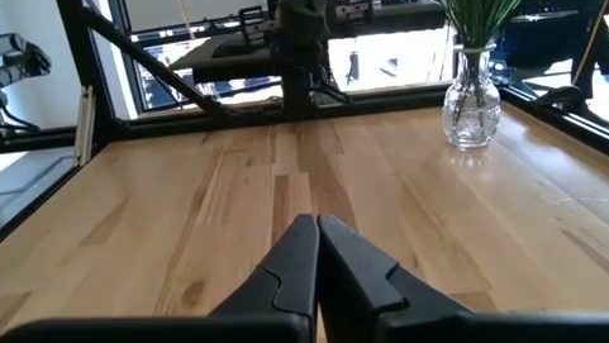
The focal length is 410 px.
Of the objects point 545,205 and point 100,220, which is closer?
point 545,205

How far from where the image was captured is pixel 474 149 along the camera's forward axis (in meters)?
0.574

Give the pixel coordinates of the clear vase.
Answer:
[471, 110]

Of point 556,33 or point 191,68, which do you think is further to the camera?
point 556,33

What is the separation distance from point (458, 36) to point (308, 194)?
11.29 inches

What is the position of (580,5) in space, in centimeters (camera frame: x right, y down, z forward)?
(144.9, -87.4, 221.2)

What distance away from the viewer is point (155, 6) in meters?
2.969

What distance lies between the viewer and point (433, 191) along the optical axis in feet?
1.577

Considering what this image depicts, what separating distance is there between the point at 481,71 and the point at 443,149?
11.4 cm

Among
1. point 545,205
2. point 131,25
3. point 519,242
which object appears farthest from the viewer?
point 131,25

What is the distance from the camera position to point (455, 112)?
58.0 centimetres

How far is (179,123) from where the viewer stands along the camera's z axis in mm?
752

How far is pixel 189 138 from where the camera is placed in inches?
28.59

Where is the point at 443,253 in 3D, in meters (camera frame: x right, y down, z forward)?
(0.124, 0.073, 0.376)

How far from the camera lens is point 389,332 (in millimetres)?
55

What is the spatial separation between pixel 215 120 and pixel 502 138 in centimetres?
47.4

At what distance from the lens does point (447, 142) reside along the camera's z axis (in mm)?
604

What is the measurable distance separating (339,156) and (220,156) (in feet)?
0.607
